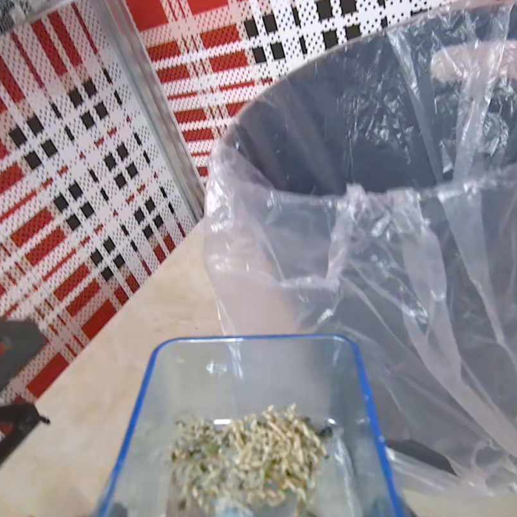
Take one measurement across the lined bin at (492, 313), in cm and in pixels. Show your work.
Physical span ≈ 31.4 cm
Opposite edges: (446, 6), (478, 487)
Apparent span = √((478 - 446)² + (487 - 6)²) = 482 px
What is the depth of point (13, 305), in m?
0.629
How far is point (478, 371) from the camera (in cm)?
22.3
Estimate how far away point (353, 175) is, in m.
0.379
